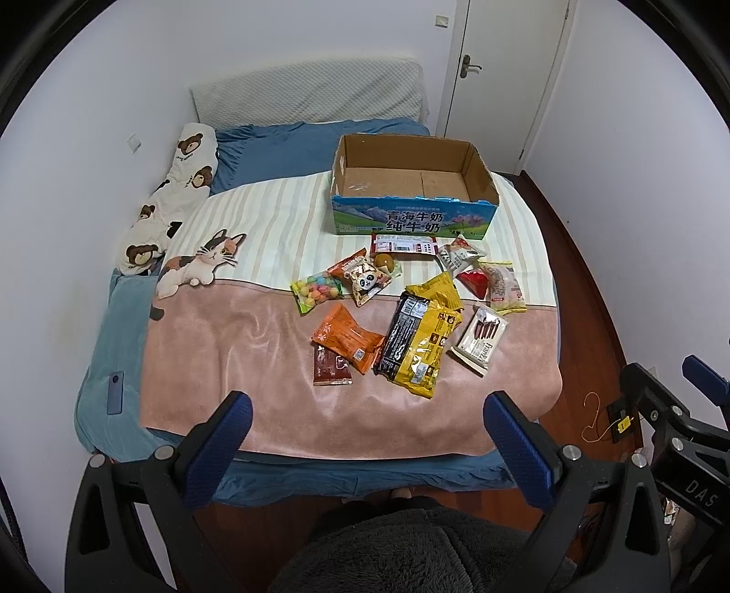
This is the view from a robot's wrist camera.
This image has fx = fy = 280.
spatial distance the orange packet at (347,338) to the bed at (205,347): 0.30 m.
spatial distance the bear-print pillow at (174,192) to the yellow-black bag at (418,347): 1.30 m.
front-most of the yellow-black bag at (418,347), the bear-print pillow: The yellow-black bag.
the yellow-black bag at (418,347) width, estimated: 0.11 m.
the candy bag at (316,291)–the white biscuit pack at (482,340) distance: 0.36 m.
